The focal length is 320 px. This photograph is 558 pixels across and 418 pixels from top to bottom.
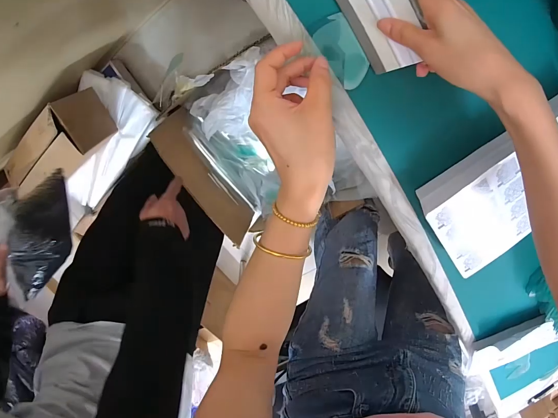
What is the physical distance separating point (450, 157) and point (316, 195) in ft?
0.584

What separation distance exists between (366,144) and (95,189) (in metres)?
1.089

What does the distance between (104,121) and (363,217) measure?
84.2 cm

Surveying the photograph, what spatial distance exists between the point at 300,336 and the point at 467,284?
0.293 metres

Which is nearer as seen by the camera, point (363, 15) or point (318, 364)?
point (363, 15)

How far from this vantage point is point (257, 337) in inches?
12.14

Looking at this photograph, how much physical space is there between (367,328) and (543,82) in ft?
1.570

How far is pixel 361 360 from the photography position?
1.484 ft

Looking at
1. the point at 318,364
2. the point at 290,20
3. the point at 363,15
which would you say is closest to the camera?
the point at 363,15

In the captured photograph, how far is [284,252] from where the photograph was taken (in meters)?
0.292

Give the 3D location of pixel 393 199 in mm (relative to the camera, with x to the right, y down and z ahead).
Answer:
(133, -11, 355)

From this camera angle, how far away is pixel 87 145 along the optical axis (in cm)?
78.4

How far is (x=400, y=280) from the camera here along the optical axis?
0.776 m

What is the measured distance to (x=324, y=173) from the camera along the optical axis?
0.853 feet

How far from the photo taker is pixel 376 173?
13.42 inches

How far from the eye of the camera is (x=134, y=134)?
0.975 m

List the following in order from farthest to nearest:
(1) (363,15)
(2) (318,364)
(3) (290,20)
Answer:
1. (2) (318,364)
2. (3) (290,20)
3. (1) (363,15)

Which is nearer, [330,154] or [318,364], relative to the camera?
[330,154]

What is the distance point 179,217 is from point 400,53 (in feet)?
1.394

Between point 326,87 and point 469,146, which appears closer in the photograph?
point 326,87

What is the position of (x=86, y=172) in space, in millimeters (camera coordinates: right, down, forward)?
(-747, -132, 1053)

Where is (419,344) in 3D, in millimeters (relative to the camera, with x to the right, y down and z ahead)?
(258, 262, 522)

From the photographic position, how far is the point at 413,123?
0.986ft
